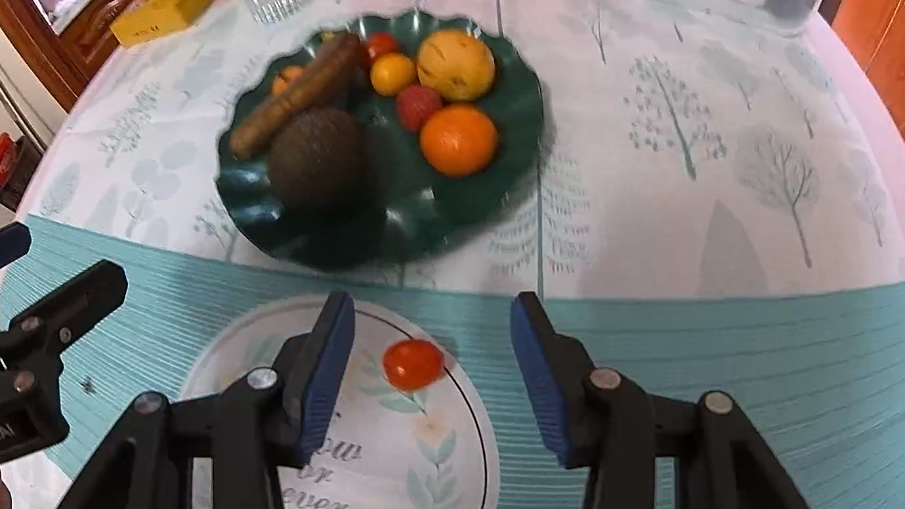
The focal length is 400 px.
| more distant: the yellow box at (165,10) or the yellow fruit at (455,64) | yellow box |
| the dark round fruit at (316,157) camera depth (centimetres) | 21.9 |
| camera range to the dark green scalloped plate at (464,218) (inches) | 8.9 |
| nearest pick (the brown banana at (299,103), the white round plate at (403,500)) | white round plate |
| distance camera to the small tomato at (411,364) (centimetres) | 18.4 |
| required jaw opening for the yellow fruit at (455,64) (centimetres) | 5.9 |
